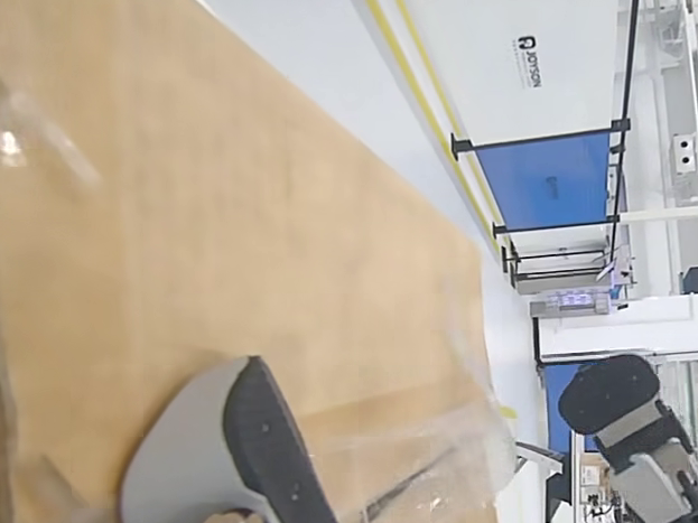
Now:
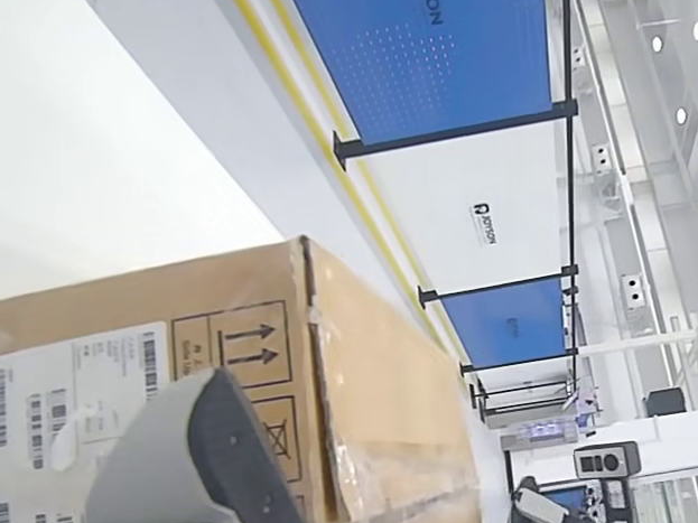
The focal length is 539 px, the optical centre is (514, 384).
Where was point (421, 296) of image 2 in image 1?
[454, 145]
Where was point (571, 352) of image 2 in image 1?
[612, 219]
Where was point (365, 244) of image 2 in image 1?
[393, 81]
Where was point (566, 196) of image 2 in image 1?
[626, 34]
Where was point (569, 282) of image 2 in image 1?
[619, 139]
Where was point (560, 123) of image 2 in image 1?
out of view
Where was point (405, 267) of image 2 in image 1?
[437, 110]
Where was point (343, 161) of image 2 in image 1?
out of view
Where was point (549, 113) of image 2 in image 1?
out of view
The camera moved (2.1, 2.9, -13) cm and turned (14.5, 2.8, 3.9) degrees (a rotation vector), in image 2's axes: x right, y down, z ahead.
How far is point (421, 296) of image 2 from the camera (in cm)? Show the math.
Match in image 1: (454, 145)
Lens distortion: small
Without the rotation = (454, 145) rotated by (-14.5, -2.8, -3.9) degrees = (422, 299)
Shift in y = 299 - 296 = 3 px, too small to triangulate
Depth by eye ≈ 392.3 cm
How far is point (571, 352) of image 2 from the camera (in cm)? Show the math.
Match in image 1: (612, 219)
Lens distortion: small
Without the rotation = (612, 219) rotated by (-14.5, -2.8, -3.9) degrees = (575, 356)
Shift in x = 575 - 571 = 4 px, too small to triangulate
Depth by eye ≈ 516.1 cm
